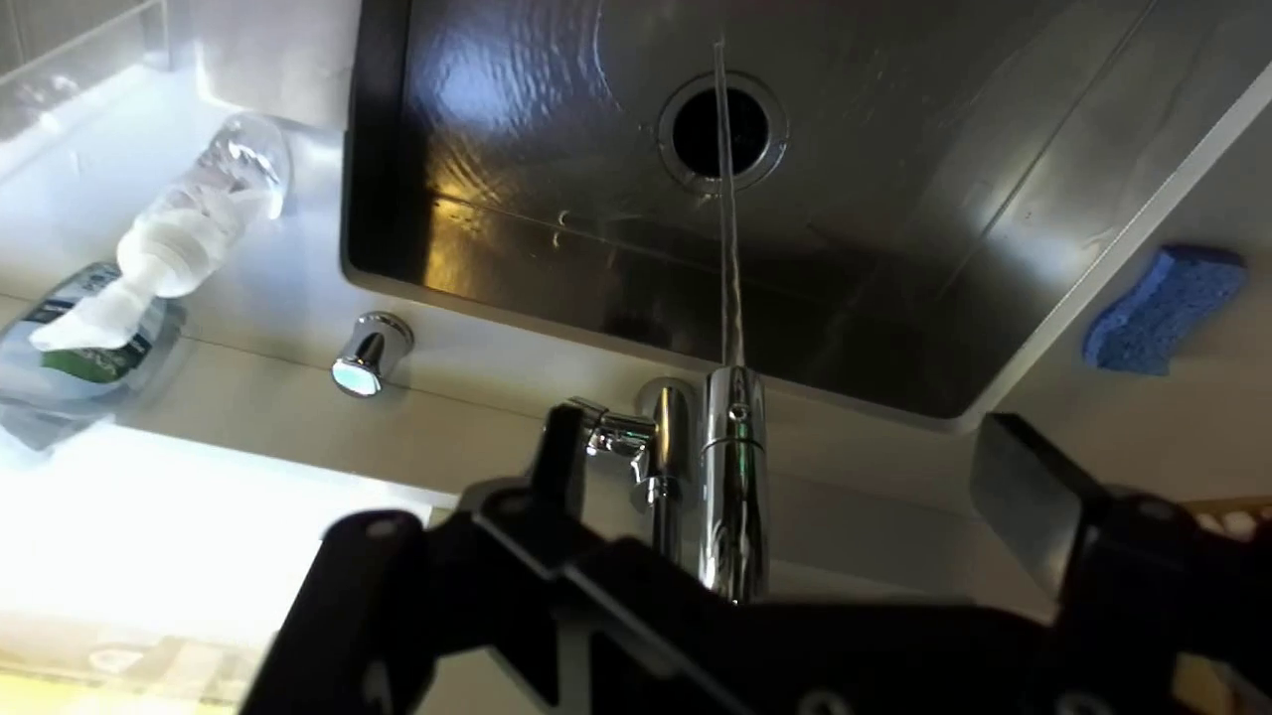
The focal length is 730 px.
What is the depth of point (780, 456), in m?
0.689
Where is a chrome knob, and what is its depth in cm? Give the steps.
Position in the image: (373, 352)
Edge pixels: (343, 389), (398, 316)
Apparent span = √((398 - 343)² + (389 - 316)²) = 91 px
Real span ≈ 7.1 cm
Distance = focal length · real span / apparent span = 730 · 7.1 / 91 = 57.0 cm
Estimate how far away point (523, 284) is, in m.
0.648
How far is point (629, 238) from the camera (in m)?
0.729
